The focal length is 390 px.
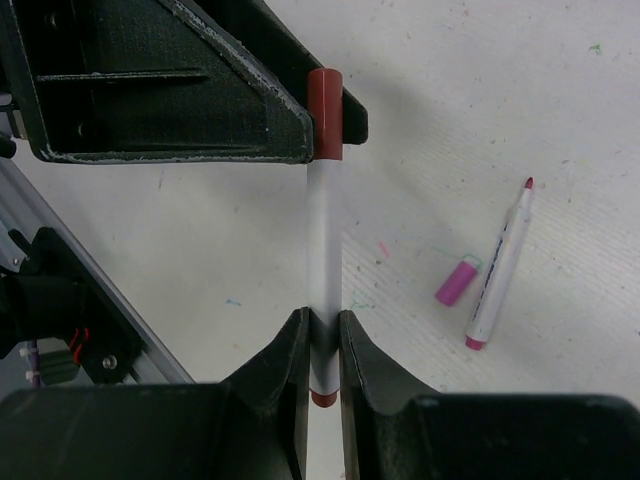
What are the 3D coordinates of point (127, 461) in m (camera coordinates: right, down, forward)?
(-0.018, 0.019, 0.034)

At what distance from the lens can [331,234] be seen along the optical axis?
5.40 inches

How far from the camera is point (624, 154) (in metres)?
0.225

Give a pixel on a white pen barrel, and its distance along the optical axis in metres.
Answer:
(323, 240), 0.137 metres

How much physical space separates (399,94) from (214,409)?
28.4 cm

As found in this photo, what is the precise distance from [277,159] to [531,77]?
217 mm

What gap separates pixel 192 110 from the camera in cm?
11.2

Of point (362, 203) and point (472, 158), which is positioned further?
point (362, 203)

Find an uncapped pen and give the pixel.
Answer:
[497,270]

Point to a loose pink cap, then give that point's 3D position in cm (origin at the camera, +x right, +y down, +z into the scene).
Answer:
(458, 282), at (8.4, 2.3, 25.4)

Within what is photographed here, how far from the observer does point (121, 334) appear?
0.374 meters

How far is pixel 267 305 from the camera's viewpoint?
0.322m

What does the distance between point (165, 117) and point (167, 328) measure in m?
0.295

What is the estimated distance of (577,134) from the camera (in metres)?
0.236

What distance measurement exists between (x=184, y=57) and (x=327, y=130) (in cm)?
4.8

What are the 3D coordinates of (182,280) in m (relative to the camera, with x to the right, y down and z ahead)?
(-0.134, 0.032, 0.362)

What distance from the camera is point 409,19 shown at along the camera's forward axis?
0.933 feet

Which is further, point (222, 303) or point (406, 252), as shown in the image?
point (222, 303)

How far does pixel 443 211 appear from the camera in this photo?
26.7 centimetres

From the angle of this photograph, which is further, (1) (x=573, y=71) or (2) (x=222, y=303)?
(2) (x=222, y=303)
